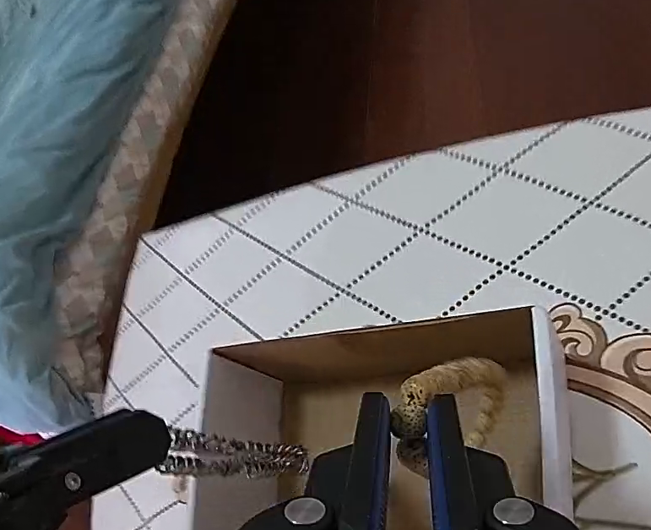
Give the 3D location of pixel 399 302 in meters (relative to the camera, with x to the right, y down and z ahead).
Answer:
(0.045, 0.023, 0.317)

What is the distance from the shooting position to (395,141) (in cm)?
100.9

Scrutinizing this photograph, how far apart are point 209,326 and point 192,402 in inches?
2.37

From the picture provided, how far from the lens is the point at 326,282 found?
35.3cm

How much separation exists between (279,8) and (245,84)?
34.5 centimetres

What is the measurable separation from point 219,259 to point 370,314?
0.155 metres

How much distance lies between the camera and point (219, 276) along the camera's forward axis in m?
0.415

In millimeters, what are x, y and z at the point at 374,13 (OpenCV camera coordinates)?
(110, -660, 1253)

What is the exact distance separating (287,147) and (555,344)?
3.379ft

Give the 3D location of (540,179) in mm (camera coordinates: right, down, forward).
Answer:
(131, -54, 299)

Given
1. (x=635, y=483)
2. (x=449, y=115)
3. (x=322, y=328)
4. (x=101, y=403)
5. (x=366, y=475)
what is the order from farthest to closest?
(x=449, y=115) > (x=101, y=403) > (x=322, y=328) > (x=635, y=483) > (x=366, y=475)

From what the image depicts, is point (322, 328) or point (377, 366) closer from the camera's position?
point (377, 366)

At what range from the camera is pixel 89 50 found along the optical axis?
0.610 m

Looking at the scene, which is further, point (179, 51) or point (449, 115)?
point (449, 115)

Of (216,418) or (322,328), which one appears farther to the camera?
(322,328)

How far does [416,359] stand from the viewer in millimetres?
264

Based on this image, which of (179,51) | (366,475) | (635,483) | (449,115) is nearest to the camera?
(366,475)

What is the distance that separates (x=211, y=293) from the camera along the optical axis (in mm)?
412

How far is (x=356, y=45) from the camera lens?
1221mm

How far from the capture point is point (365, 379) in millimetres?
302

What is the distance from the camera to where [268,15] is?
1535 millimetres

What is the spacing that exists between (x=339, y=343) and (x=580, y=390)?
0.126m

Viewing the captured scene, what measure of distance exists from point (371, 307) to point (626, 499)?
189 mm
